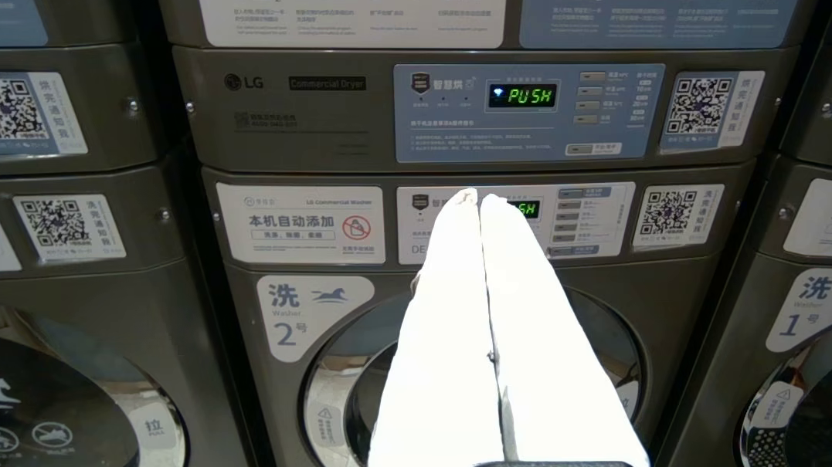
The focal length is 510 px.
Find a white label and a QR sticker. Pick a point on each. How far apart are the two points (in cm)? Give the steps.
White label: at (279, 4), depth ≈ 46.9 cm
QR sticker: at (701, 94), depth ≈ 54.8 cm
Gap across the image ≈ 43.7 cm
Depth gap = 54.8 - 46.9 = 7.9 cm
Total distance = √(gap across the image² + depth gap²) = √(43.7² + 7.9²) = 44.4 cm
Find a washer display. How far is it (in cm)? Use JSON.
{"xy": [804, 391], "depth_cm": 77.8}
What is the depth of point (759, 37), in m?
0.521
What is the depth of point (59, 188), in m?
0.562
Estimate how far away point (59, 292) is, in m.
0.633
